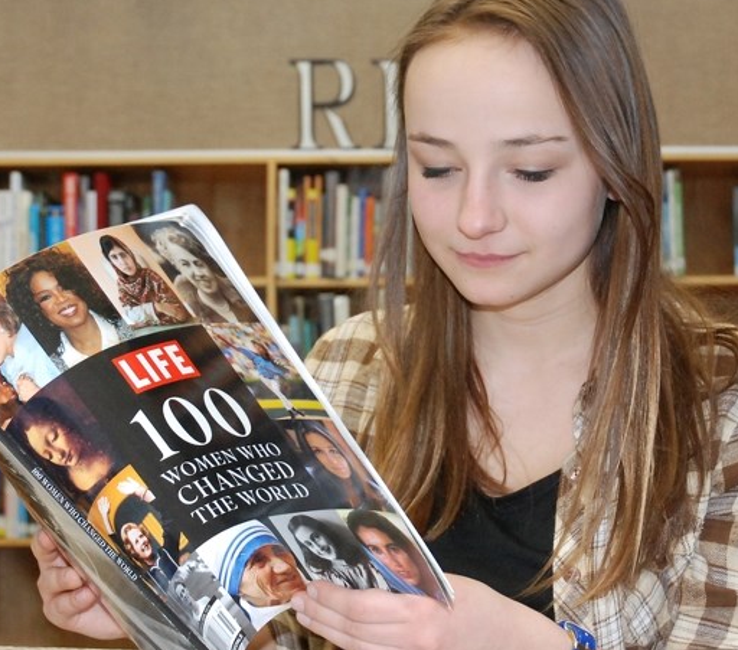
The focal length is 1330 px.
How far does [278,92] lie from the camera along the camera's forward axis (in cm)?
407

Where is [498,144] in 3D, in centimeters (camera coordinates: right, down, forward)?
(12, -17, 122)

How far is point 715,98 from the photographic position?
404 cm

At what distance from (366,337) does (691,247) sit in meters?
2.91

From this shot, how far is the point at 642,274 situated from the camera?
1399 millimetres

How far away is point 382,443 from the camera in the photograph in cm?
147

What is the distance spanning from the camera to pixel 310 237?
159 inches

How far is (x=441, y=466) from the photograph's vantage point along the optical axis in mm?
1434

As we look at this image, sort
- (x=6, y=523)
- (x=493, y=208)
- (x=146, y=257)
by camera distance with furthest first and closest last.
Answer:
(x=6, y=523), (x=493, y=208), (x=146, y=257)

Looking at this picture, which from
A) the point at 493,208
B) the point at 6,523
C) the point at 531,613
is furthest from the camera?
the point at 6,523

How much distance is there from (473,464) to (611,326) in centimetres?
21

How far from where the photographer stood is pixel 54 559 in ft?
3.55

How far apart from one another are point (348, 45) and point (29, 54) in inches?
38.2

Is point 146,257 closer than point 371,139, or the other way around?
point 146,257

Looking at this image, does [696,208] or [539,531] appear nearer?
[539,531]

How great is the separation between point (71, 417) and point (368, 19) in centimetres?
345

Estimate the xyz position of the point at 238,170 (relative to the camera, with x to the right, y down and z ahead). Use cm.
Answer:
(-41, -49, 423)

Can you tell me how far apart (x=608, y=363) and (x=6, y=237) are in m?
3.00

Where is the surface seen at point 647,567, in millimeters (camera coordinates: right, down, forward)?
(270, 234, 1291)

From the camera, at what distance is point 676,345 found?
55.7 inches

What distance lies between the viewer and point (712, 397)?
4.50ft

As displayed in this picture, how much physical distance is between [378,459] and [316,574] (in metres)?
0.61

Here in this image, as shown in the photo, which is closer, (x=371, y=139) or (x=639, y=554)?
(x=639, y=554)
